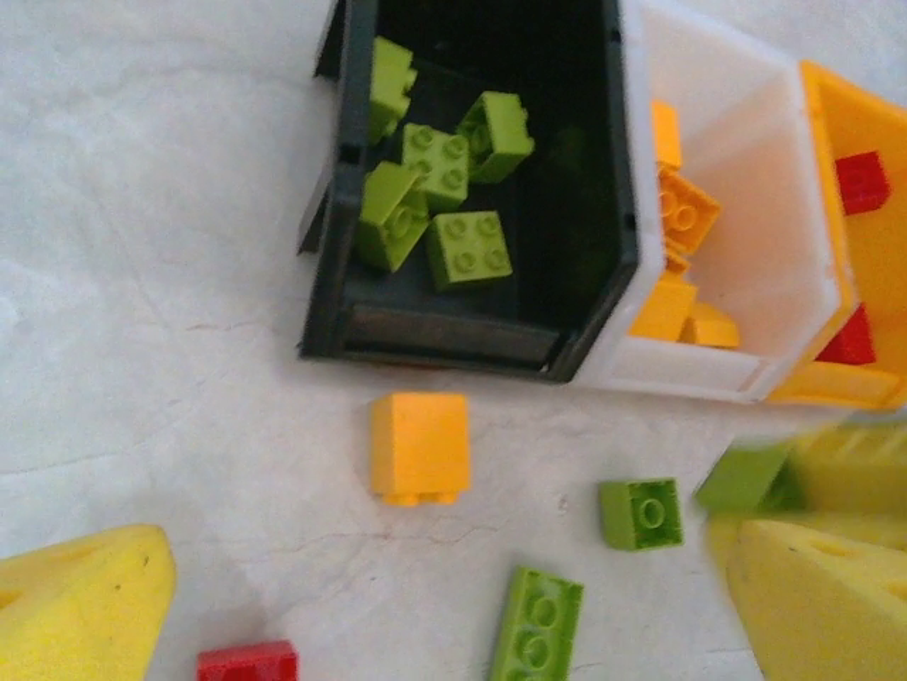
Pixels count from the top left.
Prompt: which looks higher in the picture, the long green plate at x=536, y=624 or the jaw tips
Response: the jaw tips

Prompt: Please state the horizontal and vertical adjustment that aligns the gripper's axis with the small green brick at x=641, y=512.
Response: right by 9.1 cm / down by 11.2 cm

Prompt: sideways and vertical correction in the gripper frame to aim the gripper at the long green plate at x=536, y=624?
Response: right by 3.8 cm / down by 13.9 cm

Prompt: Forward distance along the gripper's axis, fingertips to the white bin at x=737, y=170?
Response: 25.5 cm

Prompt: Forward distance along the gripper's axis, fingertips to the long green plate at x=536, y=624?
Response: 9.1 cm

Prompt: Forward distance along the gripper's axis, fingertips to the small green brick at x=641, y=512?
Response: 12.9 cm

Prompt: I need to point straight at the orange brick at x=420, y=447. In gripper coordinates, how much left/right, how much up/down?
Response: left by 1.0 cm / down by 5.7 cm

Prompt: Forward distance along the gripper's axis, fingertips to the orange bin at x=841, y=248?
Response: 19.5 cm

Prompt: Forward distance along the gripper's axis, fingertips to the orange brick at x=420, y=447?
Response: 10.5 cm

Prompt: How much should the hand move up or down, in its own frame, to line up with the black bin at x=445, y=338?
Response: down by 2.3 cm

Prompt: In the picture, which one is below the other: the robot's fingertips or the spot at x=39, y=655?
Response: the spot at x=39, y=655

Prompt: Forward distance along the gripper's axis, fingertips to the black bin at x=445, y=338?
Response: 13.1 cm

